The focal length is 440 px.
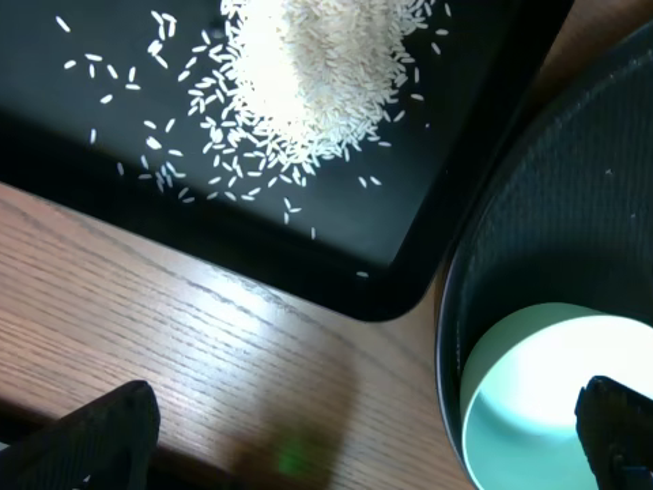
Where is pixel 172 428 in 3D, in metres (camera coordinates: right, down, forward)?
(-0.091, 0.109, 0.271)

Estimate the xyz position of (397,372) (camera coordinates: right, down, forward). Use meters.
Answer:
(0.043, 0.076, 0.259)

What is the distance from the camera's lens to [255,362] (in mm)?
259

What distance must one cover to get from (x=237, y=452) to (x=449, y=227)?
0.189 metres

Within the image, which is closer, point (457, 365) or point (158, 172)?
point (158, 172)

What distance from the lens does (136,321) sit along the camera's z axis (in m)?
0.253

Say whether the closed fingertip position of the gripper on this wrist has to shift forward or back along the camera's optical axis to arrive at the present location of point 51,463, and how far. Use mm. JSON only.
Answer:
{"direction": "back", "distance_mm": 26}

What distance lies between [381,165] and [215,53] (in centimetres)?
9.4

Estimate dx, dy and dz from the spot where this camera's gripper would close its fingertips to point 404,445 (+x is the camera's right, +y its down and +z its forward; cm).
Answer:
(4.1, 9.2, 17.8)

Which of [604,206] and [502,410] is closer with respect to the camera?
[604,206]

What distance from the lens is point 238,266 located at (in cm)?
20.7

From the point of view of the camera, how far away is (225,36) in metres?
0.209

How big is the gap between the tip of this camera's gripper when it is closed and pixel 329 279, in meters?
0.135

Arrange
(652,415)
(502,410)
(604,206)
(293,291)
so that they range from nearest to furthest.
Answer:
1. (652,415)
2. (293,291)
3. (604,206)
4. (502,410)

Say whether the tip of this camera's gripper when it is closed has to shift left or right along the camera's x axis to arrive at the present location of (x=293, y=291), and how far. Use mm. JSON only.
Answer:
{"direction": "left", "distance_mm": 23}

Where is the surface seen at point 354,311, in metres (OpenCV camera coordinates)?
(0.014, 0.031, 0.209)

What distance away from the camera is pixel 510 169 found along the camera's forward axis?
0.711 ft

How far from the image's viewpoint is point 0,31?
0.212 metres

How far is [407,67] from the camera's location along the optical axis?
211mm

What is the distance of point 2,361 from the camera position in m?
0.261

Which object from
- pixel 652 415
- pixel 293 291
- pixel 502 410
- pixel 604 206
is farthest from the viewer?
pixel 502 410

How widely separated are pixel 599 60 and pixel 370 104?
11.5cm

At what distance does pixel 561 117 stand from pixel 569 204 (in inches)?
1.86

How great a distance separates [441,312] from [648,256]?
0.407 feet

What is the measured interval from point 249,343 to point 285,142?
0.114 m

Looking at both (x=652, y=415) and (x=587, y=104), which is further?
(x=587, y=104)

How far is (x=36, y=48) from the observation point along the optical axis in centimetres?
21.4
